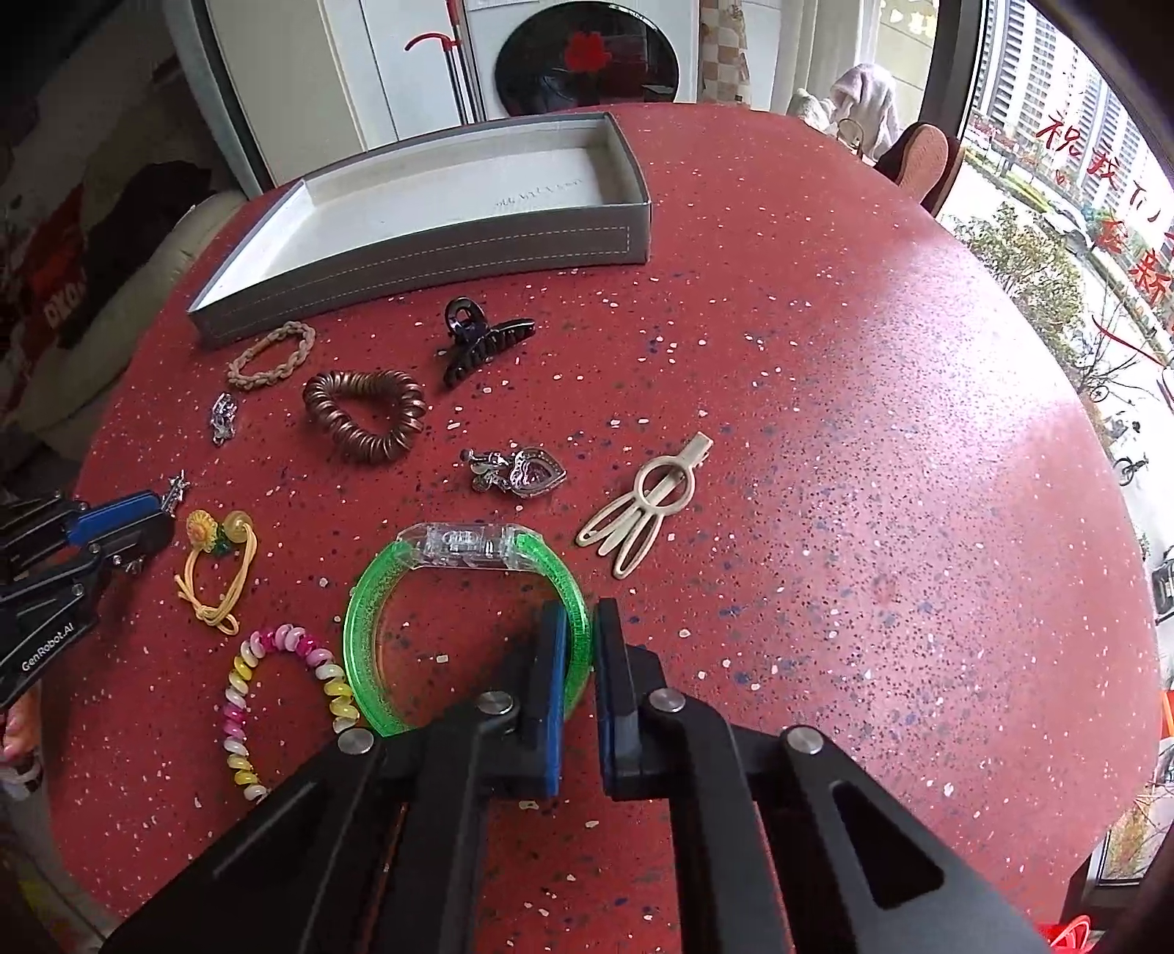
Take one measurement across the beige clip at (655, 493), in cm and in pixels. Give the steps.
Actual span ~ 5.3 cm
Endpoints: (602, 556), (706, 435)
Span in the image = sqrt((706 - 602)**2 + (556 - 435)**2) = 160 px
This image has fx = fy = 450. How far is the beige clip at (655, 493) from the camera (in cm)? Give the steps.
Depth = focal length * actual span / span in the image = 450 * 5.3 / 160 = 14.9 cm
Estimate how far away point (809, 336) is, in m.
0.181
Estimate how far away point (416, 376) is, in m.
0.185
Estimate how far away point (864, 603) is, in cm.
12.6
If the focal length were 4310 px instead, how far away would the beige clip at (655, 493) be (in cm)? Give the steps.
Depth = focal length * actual span / span in the image = 4310 * 5.3 / 160 = 142.8 cm
